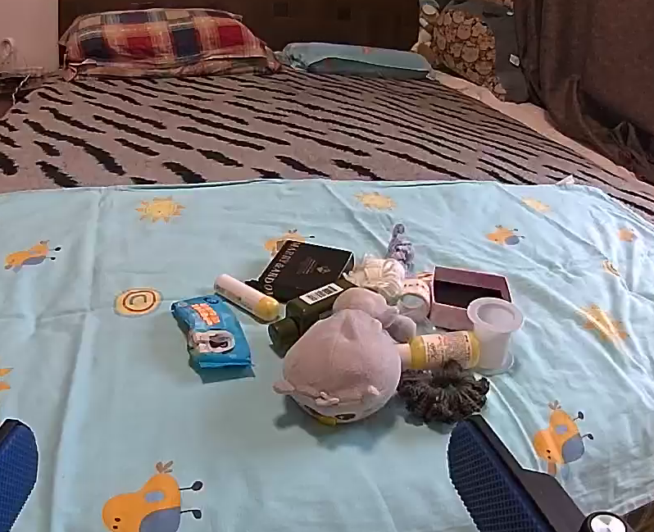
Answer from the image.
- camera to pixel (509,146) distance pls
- Around 114.0 cm.
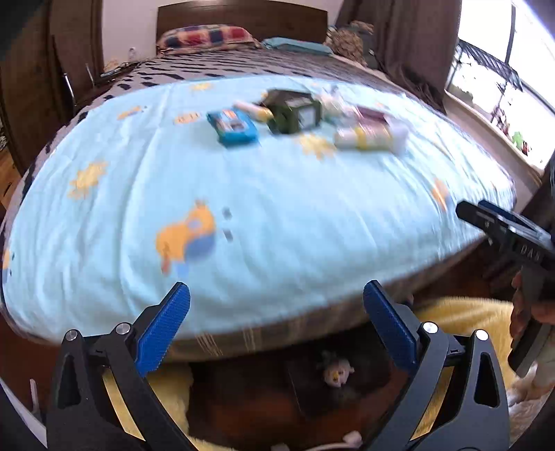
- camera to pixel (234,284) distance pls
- Around 14.0 cm.
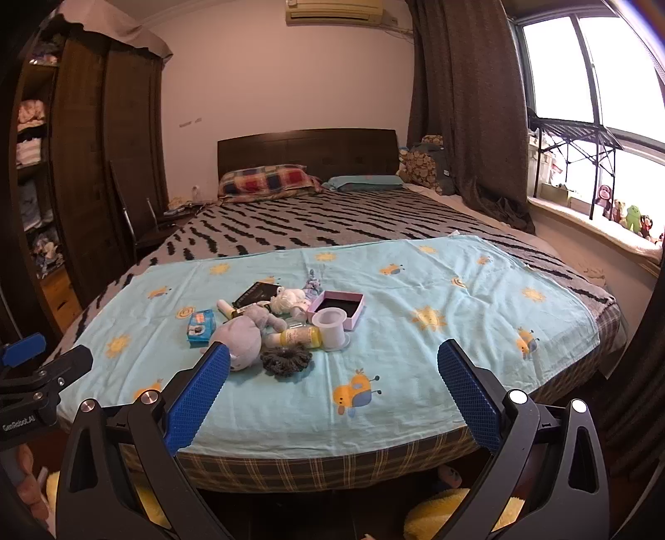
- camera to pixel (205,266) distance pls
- Around 66.8 cm.
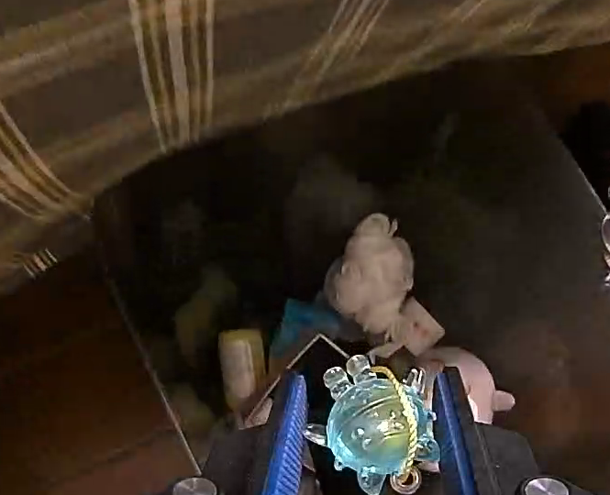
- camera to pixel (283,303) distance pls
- Around 36.7 cm.
